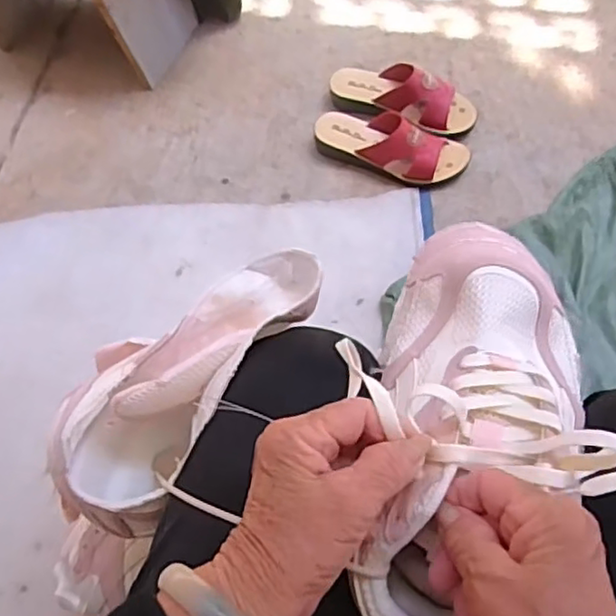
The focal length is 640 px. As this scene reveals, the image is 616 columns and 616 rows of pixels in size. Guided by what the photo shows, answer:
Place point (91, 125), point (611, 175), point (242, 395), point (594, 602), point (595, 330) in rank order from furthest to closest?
point (91, 125) → point (611, 175) → point (595, 330) → point (242, 395) → point (594, 602)

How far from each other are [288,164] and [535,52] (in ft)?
1.55

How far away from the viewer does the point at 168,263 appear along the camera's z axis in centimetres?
91.5

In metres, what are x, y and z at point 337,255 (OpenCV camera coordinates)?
(0.041, -0.073, 0.901)

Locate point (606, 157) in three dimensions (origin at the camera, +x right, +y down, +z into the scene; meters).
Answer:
(0.448, -0.226, 0.961)

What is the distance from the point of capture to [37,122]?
105.4 centimetres

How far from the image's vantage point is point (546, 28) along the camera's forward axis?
1.11 meters

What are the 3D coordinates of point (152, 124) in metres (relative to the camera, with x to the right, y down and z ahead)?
(-0.250, -0.295, 1.044)

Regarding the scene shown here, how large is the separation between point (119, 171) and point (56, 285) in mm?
207

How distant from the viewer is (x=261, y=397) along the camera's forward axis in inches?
15.62

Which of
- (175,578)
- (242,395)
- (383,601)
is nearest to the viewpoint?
(175,578)

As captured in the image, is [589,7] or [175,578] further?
[589,7]

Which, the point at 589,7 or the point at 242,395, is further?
the point at 589,7

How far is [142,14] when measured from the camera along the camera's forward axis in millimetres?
1007

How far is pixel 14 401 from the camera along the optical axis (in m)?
0.84

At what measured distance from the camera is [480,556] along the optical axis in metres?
0.27

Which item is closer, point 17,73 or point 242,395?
point 242,395

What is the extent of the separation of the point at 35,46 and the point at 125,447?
87.9cm

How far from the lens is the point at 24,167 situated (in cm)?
102.1

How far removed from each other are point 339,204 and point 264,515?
28.75 inches

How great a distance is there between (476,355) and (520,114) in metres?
0.81

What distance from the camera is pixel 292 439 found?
28.9cm

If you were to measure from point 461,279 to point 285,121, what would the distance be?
0.72 metres
